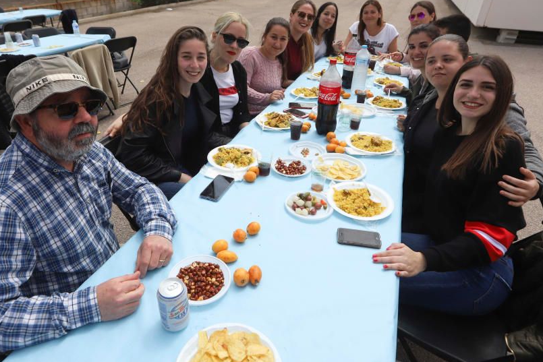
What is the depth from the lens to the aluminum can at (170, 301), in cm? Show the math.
Edge pixels: (170, 277), (177, 331)
Physical size across the view ≈ 19.2 cm
Size in the image = √((177 − 170)² + (331 − 277)²) = 54 px
Focal length ≈ 330 px
Depth = focal length × physical size / size in the image = 330 × 19.2 / 54 = 117.3 cm
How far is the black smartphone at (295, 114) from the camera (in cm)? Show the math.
Edge pixels: (286, 109), (307, 117)
Physical size across the view ≈ 23.4 cm
Size in the image = √((307 − 286)² + (117 − 109)²) = 22 px
Depth = focal length × physical size / size in the image = 330 × 23.4 / 22 = 351.0 cm
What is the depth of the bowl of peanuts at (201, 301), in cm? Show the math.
Edge pixels: (186, 257), (219, 299)
Physical size across the view ≈ 23.1 cm
Size in the image = √((219 − 186)² + (299 − 257)²) = 53 px
Depth = focal length × physical size / size in the image = 330 × 23.1 / 53 = 143.8 cm
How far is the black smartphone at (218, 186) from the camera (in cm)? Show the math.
Edge pixels: (227, 176), (206, 199)
Physical size across the view ≈ 19.9 cm
Size in the image = √((227 − 206)² + (199 − 176)²) = 31 px
Depth = focal length × physical size / size in the image = 330 × 19.9 / 31 = 211.8 cm
